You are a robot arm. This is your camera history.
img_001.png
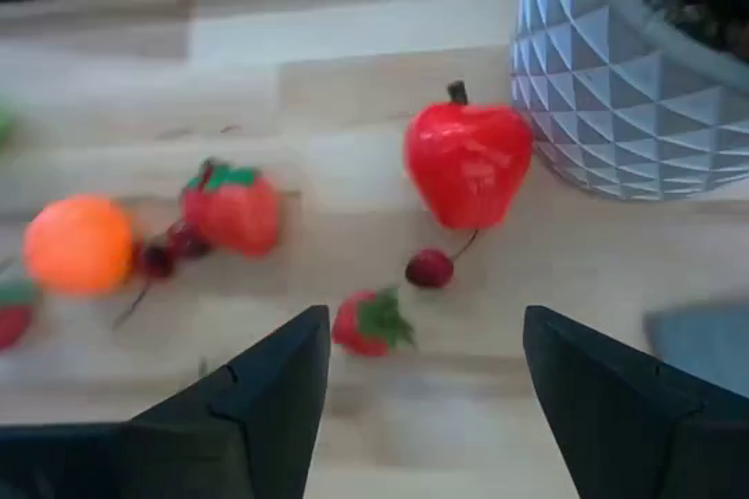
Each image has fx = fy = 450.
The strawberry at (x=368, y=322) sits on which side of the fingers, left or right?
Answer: Looks like left.
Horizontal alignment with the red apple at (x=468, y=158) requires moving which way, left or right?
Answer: Hmm, right.
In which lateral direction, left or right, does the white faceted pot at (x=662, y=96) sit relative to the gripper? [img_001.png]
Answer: I'd say right.
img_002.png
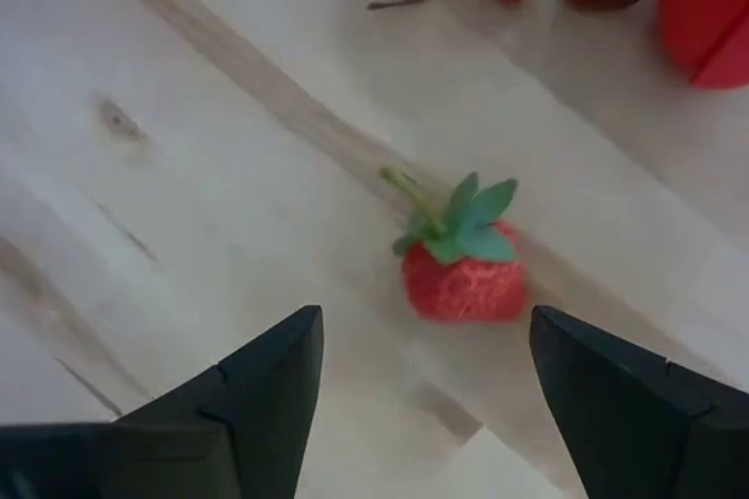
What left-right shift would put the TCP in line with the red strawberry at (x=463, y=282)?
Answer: 6 mm to the right, roughly.
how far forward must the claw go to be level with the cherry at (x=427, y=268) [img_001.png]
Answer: I'd say 109 mm.
